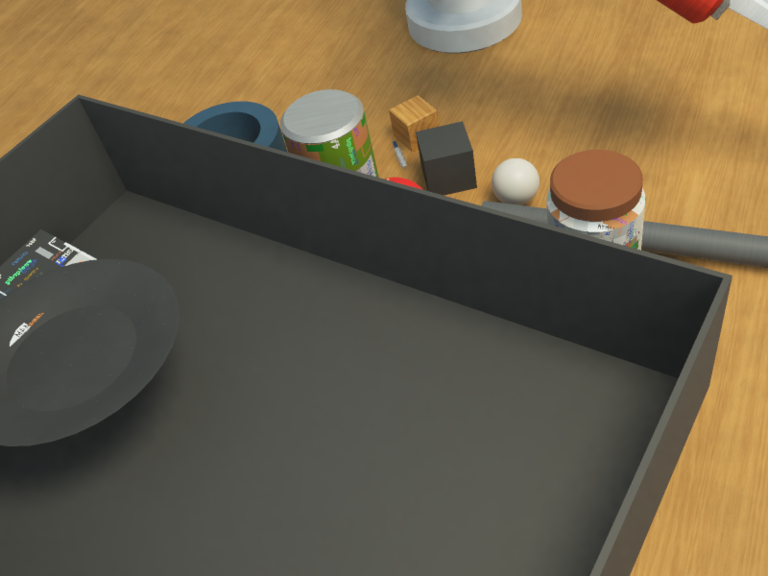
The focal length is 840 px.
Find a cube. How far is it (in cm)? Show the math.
Pixel: (412, 120)
Edge pixels: (396, 137), (427, 103)
Apparent size = √((427 − 396)² + (137 − 103)²) = 46 px
True size ≈ 4.7 cm
Distance from the camera = focal length × true size / apparent size = 840 × 4.7 / 46 = 85.8 cm
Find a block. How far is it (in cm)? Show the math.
Pixel: (446, 158)
Edge pixels: (422, 165), (472, 153)
Apparent size = √((472 − 422)² + (165 − 153)²) = 51 px
True size ≈ 4.7 cm
Distance from the camera = focal length × true size / apparent size = 840 × 4.7 / 51 = 77.4 cm
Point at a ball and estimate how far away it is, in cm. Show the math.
Pixel: (516, 181)
Edge pixels: (492, 181), (539, 181)
Apparent size = 539 − 492 = 47 px
True size ≈ 4.1 cm
Distance from the camera = focal length × true size / apparent size = 840 × 4.1 / 47 = 73.3 cm
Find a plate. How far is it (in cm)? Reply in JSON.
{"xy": [81, 347], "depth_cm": 64.8}
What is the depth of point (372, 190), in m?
0.646
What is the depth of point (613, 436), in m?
0.589
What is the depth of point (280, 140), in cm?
83.2
